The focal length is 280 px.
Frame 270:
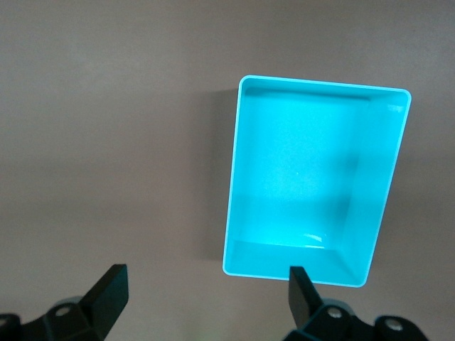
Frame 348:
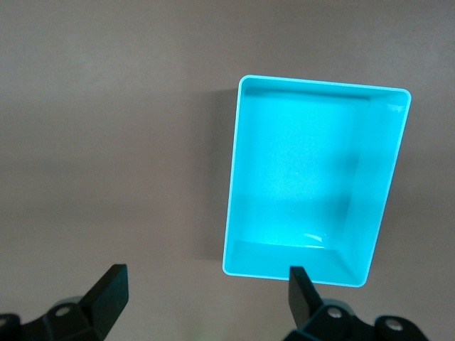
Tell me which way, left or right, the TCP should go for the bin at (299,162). Right, I think.
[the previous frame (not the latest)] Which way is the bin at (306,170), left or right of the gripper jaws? Right!
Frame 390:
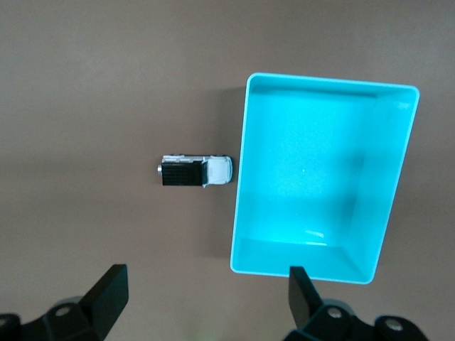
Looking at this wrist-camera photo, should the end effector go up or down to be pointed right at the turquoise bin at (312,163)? Up, toward the turquoise bin at (312,163).
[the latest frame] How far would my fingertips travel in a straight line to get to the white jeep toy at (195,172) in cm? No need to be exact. 29 cm.
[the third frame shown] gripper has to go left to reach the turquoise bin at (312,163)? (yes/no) No.
